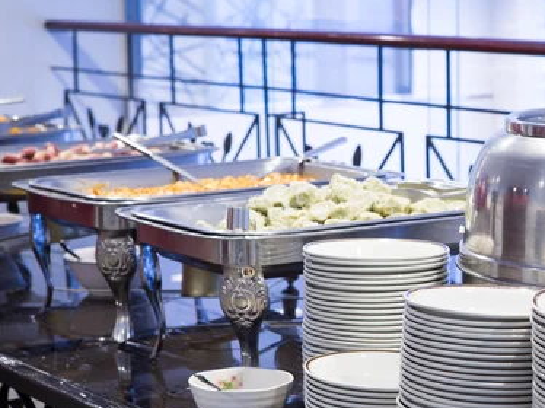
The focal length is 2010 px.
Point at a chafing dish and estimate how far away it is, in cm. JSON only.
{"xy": [120, 230], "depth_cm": 293.5}
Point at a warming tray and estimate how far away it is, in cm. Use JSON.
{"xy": [258, 249], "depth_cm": 261.7}
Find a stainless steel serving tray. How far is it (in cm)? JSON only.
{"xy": [104, 210], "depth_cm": 293.0}
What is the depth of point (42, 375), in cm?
266.8
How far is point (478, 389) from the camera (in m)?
2.04
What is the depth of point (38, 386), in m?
2.64
